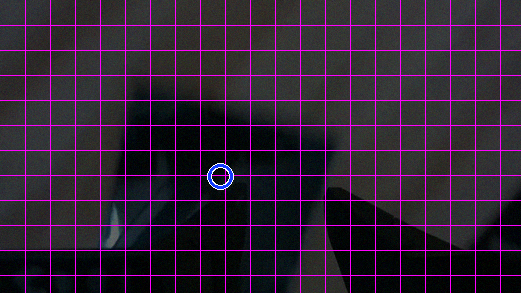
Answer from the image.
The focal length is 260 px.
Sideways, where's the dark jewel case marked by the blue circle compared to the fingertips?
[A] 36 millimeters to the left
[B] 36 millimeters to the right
A
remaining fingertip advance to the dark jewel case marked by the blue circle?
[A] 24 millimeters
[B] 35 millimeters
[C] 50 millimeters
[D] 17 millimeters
C
